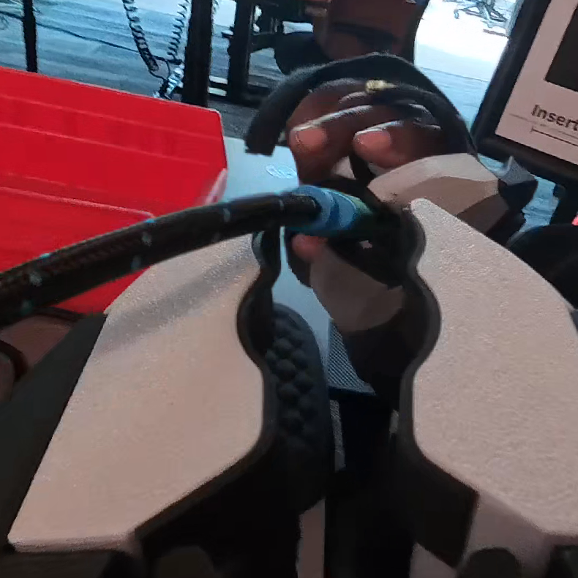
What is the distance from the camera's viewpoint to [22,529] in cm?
6.8

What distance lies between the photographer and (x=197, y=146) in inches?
22.43

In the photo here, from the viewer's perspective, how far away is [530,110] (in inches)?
22.38

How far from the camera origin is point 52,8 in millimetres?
3732

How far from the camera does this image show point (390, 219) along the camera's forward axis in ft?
0.477
